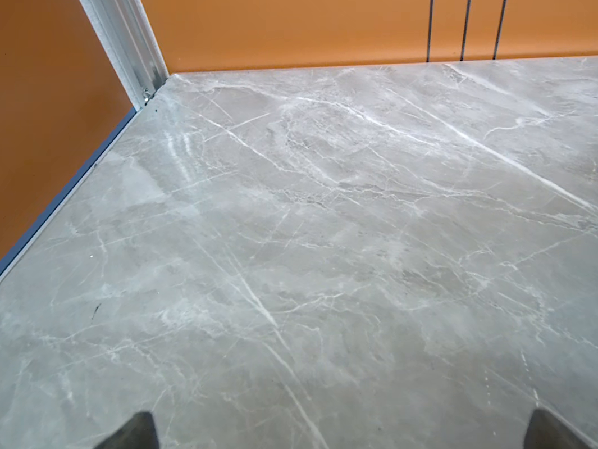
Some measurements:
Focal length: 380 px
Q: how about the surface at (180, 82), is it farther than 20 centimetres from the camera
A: yes
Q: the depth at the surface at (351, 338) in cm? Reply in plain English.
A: I'd say 19.4 centimetres.
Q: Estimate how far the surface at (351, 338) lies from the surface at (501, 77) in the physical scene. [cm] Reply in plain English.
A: Around 28.9 centimetres, point to point.
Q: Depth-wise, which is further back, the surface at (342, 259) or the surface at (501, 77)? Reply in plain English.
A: The more distant is the surface at (501, 77).
